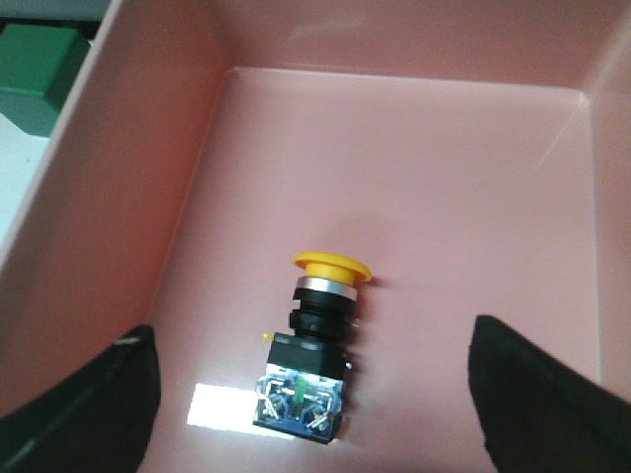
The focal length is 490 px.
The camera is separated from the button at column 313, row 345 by 212 mm.
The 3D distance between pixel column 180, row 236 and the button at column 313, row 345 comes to 105 mm.
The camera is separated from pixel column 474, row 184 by 263 mm.
